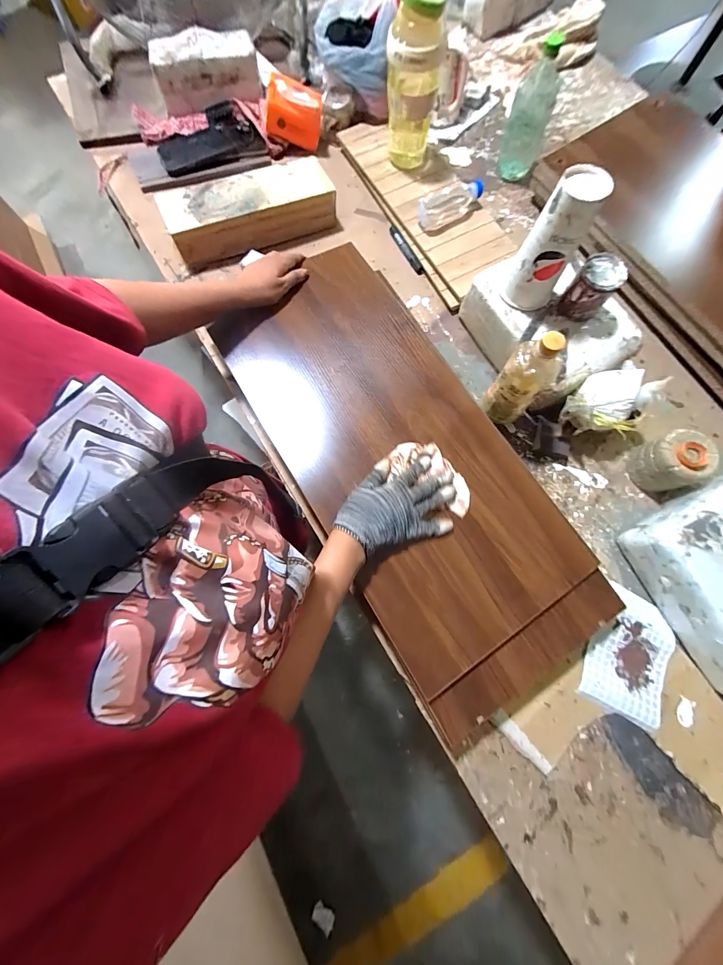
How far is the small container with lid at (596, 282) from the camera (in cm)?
52.8
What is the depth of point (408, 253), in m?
0.710
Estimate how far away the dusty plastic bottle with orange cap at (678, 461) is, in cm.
55.9
